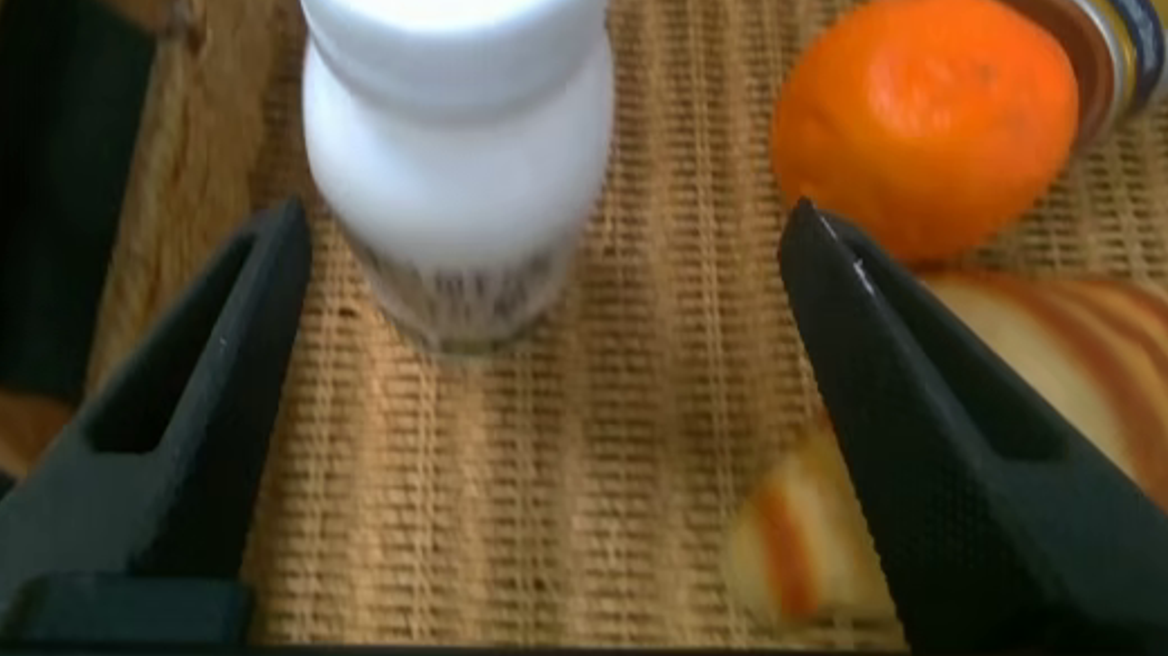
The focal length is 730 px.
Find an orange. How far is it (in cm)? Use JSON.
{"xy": [926, 111], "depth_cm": 17.6}
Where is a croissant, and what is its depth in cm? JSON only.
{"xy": [1095, 340], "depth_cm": 17.9}
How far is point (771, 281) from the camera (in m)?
0.23
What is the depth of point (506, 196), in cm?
11.1
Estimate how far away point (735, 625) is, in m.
0.20
